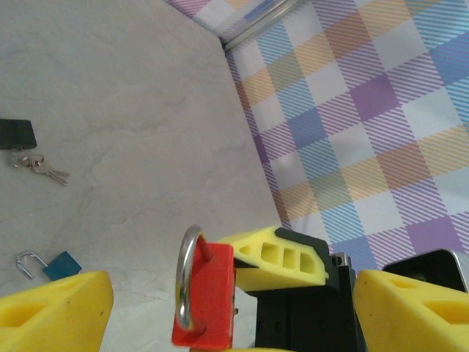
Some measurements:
**Question:** If a scanner read this picture from top to bottom, which of the key at (x=45, y=172) or the blue padlock at (x=60, y=264) would get scanned last?
**Answer:** the blue padlock

**Question:** If the photo is cropped starting at the upper edge, would the black padlock at (x=16, y=133) be removed before the blue padlock at (x=60, y=264)?
**Answer:** yes

